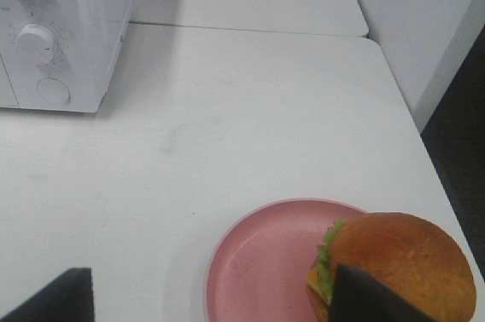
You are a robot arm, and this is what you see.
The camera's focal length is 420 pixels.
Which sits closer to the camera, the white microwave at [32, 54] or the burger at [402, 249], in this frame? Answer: burger
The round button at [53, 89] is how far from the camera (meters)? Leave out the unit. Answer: 0.488
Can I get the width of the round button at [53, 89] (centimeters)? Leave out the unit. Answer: 3.5
